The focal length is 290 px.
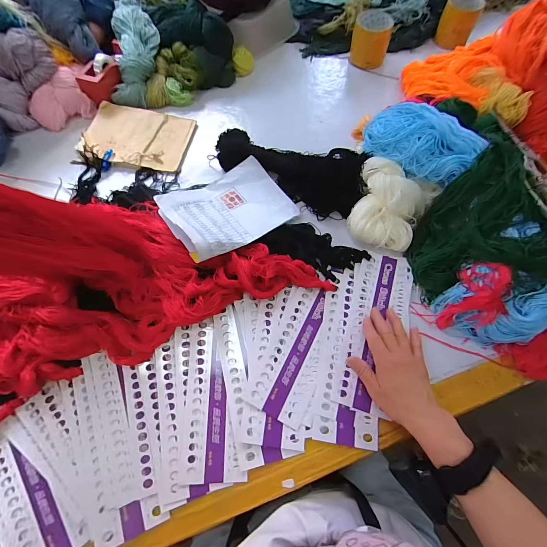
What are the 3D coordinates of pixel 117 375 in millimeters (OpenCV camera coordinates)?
(-224, 146, 419)

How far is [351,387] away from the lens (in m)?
0.408

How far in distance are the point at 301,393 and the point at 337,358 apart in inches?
2.84

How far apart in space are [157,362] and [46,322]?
0.551 feet

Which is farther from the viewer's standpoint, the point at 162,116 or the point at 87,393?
the point at 162,116

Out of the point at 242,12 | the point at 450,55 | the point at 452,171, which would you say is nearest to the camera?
the point at 452,171

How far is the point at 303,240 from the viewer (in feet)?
1.600

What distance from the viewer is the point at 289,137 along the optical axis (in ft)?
2.013

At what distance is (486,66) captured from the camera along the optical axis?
1.731 ft

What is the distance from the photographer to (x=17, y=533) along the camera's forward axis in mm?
349

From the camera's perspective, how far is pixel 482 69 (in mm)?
528

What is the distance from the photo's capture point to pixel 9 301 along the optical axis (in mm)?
417

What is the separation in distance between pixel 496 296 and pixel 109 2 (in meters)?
0.978

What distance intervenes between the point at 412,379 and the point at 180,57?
2.521 ft

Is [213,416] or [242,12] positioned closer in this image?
[213,416]

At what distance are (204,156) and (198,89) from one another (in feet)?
0.670

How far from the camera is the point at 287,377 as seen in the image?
41.2cm

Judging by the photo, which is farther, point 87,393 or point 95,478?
point 87,393

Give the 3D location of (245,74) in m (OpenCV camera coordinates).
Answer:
(-0.066, -0.477, 0.698)

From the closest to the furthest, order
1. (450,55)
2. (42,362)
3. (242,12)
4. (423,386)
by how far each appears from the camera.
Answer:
1. (423,386)
2. (42,362)
3. (450,55)
4. (242,12)

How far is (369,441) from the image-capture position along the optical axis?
38.0 cm

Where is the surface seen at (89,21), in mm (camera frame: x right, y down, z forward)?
(-414, -567, 654)

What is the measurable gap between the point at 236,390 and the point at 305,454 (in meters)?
0.120
